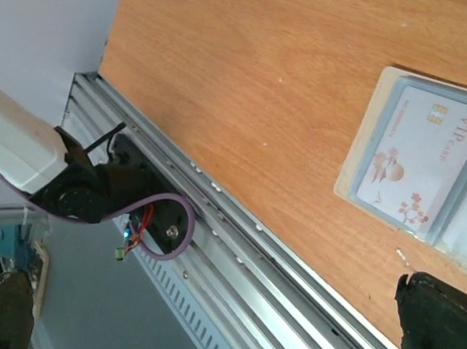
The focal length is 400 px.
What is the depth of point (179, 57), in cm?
48.7
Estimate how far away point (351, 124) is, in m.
0.310
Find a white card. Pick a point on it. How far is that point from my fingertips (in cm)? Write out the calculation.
Where the fingertips would meet: at (214, 293), depth ≈ 9.5 cm
White card: at (433, 130), depth ≈ 25.4 cm
Forward = object depth - fingertip depth = 25.4 - 9.5 = 15.9 cm
Right of the fingertips ≈ 14.2 cm
Down from the fingertips ≈ -4.8 cm
Straight-line distance = sqrt(forward^2 + right^2 + down^2) = sqrt(15.9^2 + 14.2^2 + (-4.8)^2) = 21.9 cm
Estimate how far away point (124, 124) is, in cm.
54.2
